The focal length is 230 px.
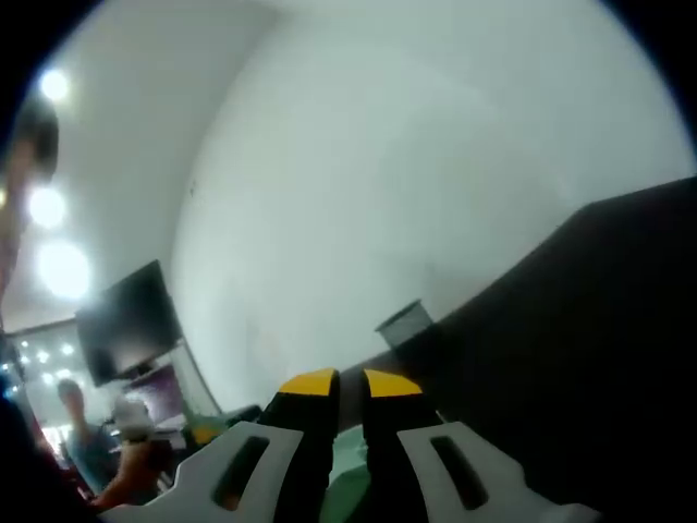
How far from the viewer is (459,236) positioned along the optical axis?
52.4 cm

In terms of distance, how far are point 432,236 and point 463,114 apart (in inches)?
13.49

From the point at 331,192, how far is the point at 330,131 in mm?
214

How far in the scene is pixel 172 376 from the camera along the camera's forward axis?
624 mm

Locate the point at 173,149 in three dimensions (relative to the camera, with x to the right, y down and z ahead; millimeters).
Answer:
(-1278, -832, 1162)

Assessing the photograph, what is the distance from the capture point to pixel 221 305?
4.308 ft

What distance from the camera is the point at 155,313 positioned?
0.64 m

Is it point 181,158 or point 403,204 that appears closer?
point 403,204

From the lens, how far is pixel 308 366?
0.92 metres

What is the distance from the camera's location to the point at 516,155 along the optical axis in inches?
15.70

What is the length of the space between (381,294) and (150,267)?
0.91 m

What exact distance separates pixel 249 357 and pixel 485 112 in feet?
5.13

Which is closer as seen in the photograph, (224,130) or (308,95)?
(308,95)

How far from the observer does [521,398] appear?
108mm

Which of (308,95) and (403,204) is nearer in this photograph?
(403,204)

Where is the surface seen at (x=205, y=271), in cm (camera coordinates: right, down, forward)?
(-100.7, 5.6, 139.3)

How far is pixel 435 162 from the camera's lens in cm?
52.0

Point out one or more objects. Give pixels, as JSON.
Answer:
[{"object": "dustpan handle", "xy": [347, 472]}]
